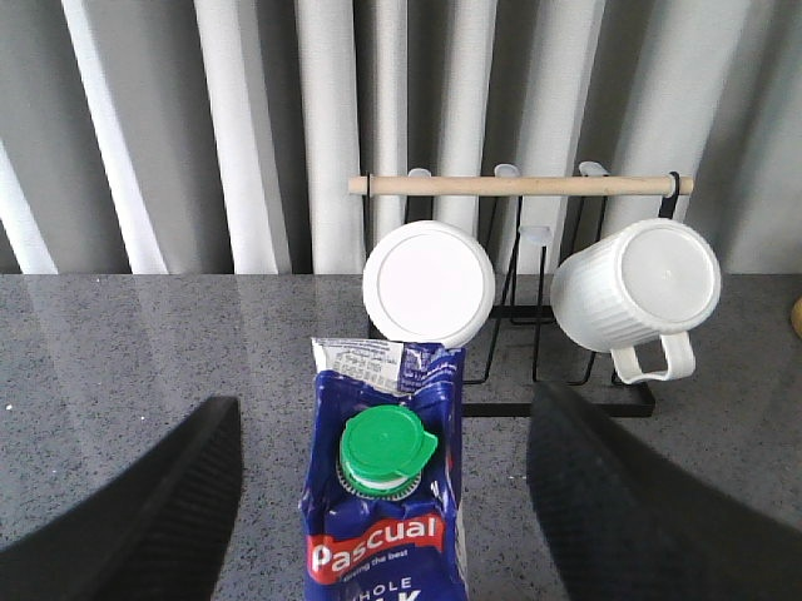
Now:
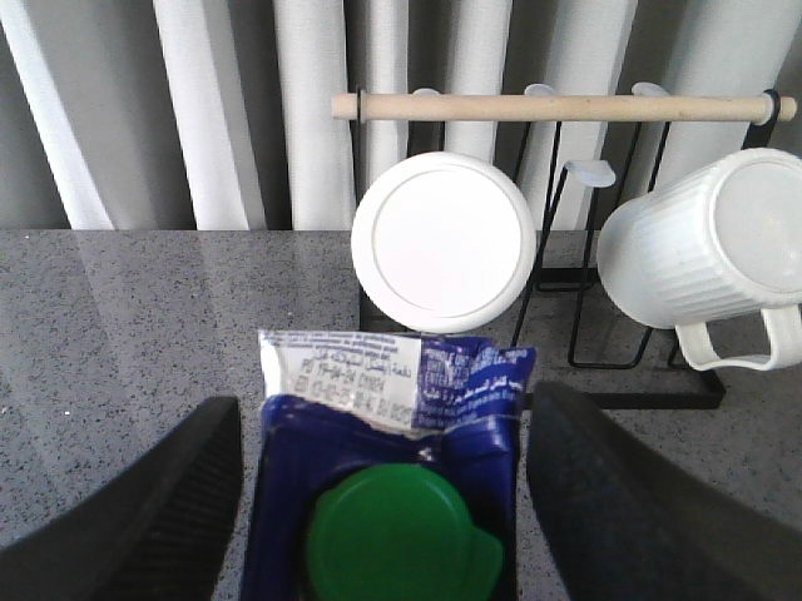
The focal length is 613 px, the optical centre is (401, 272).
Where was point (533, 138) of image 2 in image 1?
[509, 200]
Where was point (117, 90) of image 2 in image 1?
[178, 165]
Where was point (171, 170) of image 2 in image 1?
[215, 226]
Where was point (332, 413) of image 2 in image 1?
[353, 381]
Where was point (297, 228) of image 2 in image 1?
[317, 272]
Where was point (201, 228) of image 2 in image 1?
[239, 272]
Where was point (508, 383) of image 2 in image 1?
[448, 365]
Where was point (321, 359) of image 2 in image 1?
[346, 353]
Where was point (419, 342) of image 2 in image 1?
[401, 345]
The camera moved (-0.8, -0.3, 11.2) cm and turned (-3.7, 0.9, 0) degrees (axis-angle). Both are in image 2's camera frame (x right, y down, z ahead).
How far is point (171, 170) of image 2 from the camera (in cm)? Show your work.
Match in image 1: (215, 226)
Lens distortion: small
Corrected for the turn = (215, 226) rotated by (3.7, -0.9, 0) degrees = (203, 186)
Shift in x = 203 - 171 = 32 px
Pixels from centre = 203 - 401 = -198 px
Depth = (focal length × move right - pixels from centre × move ahead) / shift = (613 × (-0.8) - (-198) × 11.2) / 32 = (-490.4 - (-2217.6)) / 32 = 1727.2 / 32 = 54.0 cm
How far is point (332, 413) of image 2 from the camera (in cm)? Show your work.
Match in image 1: (353, 381)
Lens distortion: small
Corrected for the turn = (353, 381) rotated by (3.7, -0.9, 0) degrees = (344, 341)
Shift in y = 341 - 413 = -72 px
Pixels from centre = 341 - 272 = 69 px
Depth = (focal length × move down - pixels from centre × move ahead) / shift = (613 × (-0.3) - 69 × 11.2) / (-72) = (-183.9 - 772.8) / (-72) = -956.7 / (-72) = 13.3 cm
